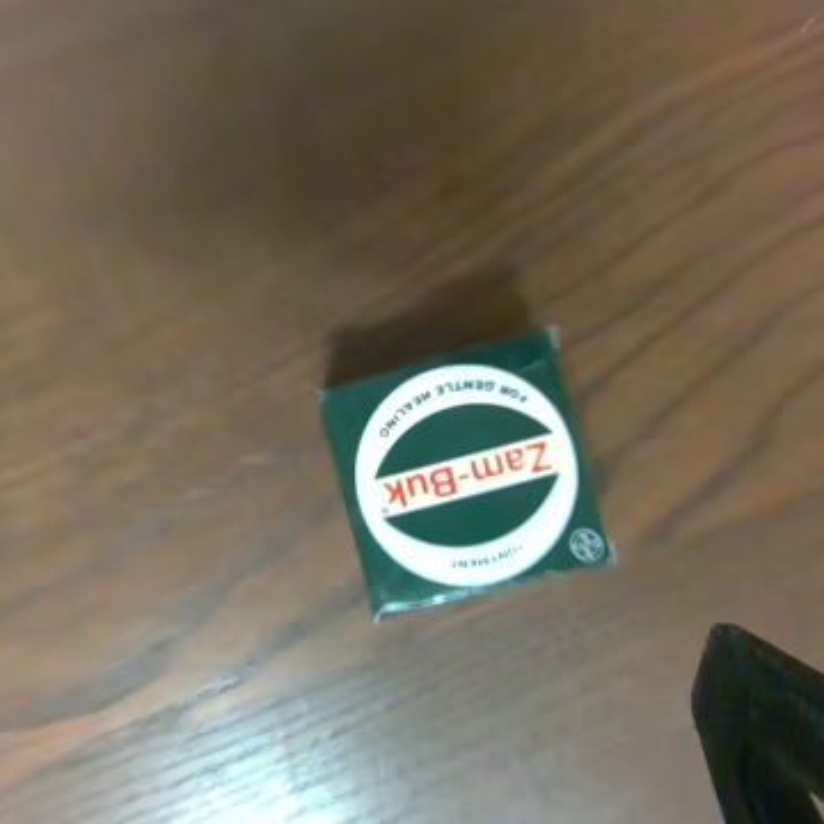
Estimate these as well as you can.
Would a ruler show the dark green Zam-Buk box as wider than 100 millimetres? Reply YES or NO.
NO

